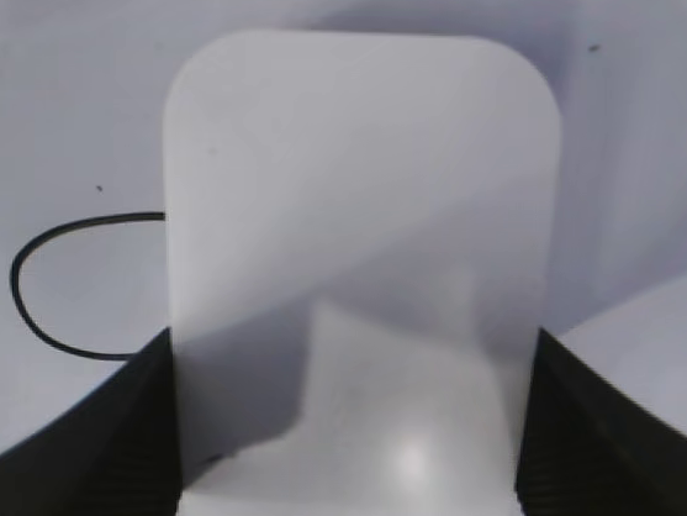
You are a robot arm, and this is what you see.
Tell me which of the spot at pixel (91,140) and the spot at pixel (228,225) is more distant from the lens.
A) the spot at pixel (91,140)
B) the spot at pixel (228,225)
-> A
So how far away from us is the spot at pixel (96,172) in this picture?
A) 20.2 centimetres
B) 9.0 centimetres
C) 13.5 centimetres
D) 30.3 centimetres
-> C
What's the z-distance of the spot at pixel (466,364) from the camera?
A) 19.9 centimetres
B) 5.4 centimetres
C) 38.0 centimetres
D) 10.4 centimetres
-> D
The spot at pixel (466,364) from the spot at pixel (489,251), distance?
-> 2.0 centimetres
